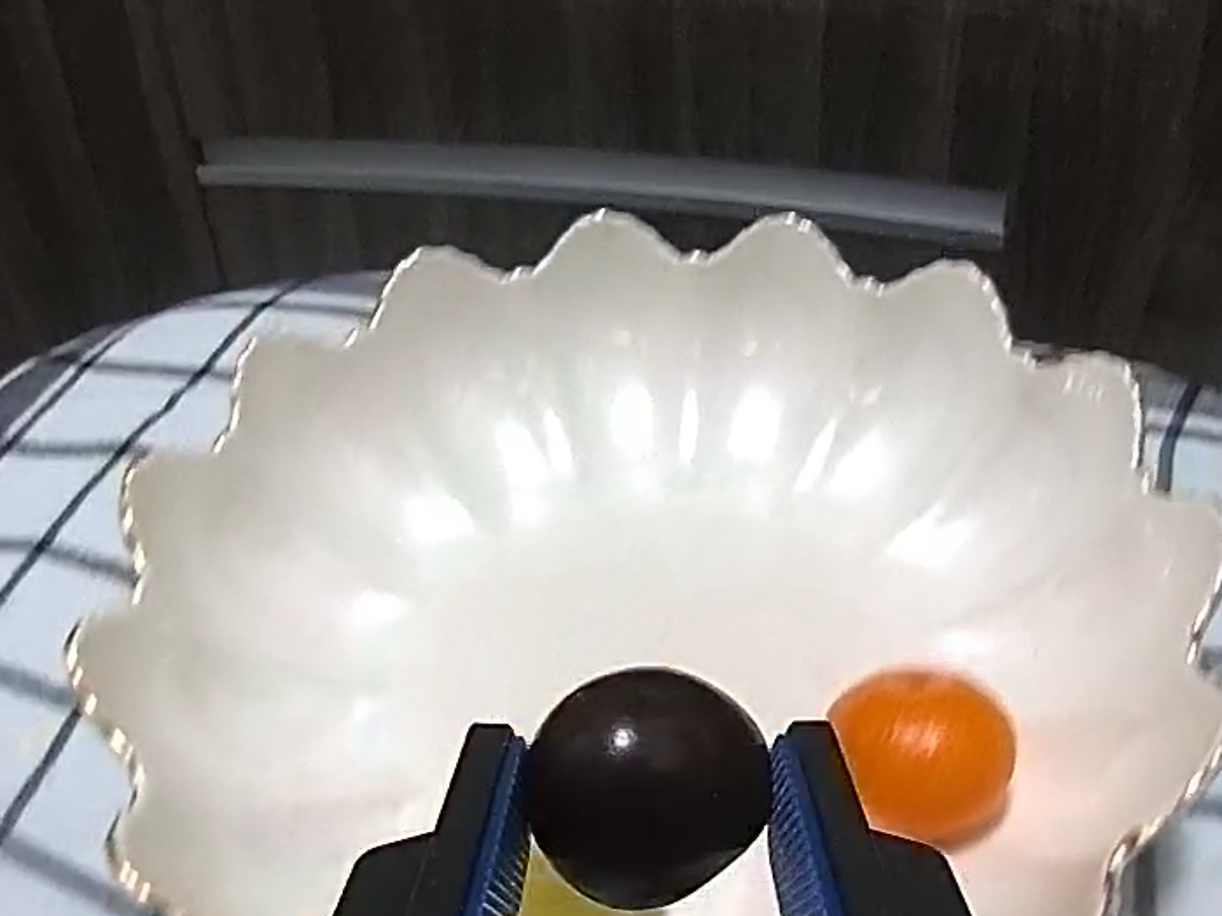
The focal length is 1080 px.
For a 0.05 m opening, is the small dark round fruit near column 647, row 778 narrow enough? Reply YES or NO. YES
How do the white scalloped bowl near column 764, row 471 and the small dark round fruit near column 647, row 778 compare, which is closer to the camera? the small dark round fruit
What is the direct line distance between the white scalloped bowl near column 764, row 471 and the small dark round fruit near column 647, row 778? about 24.4 cm
